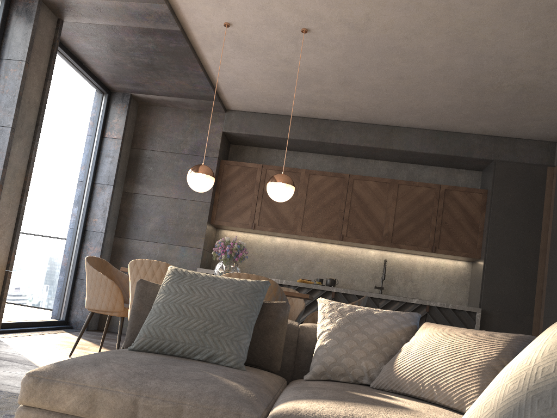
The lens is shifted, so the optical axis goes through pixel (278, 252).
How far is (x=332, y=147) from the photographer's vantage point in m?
6.23

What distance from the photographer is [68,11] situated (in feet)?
14.4

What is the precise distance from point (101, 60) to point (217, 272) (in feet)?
9.87

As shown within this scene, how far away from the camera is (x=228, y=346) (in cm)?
204

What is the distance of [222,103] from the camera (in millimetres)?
6044

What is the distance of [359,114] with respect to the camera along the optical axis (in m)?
5.80

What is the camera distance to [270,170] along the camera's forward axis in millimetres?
6244

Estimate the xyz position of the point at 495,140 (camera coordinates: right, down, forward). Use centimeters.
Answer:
(263, -137, 582)

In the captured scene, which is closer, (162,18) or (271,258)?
(162,18)

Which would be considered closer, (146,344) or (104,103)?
(146,344)

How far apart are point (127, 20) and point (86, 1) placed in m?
0.37

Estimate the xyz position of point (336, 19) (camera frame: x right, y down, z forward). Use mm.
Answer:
(480, -1934, 3978)

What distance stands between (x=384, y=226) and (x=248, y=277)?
3.27 m

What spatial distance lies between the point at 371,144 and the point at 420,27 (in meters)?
2.13

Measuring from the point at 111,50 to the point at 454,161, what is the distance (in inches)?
166

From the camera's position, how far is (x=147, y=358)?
1.90 metres

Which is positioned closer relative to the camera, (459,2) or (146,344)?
(146,344)

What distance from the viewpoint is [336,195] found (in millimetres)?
6108

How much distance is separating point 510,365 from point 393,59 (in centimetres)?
391

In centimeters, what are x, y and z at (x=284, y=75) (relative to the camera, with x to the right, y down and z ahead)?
(7, -188, 510)

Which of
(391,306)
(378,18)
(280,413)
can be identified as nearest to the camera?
(280,413)

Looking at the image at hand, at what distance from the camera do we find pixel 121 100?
6.08 meters

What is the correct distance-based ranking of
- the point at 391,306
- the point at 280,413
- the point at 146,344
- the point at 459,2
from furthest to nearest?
the point at 391,306
the point at 459,2
the point at 146,344
the point at 280,413
